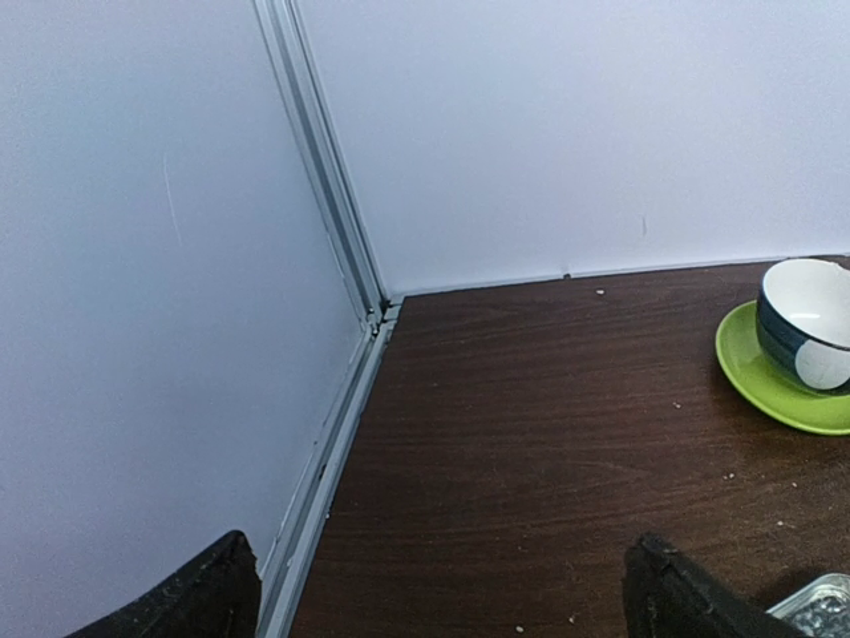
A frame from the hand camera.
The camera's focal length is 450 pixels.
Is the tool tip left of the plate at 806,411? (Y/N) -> Y
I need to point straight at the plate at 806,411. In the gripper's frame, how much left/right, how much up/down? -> Shift 24.6cm to the right and 5.5cm down.
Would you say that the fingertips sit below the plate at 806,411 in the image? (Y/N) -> Y.
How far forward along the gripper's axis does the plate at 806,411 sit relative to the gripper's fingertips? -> Still 12.3cm.
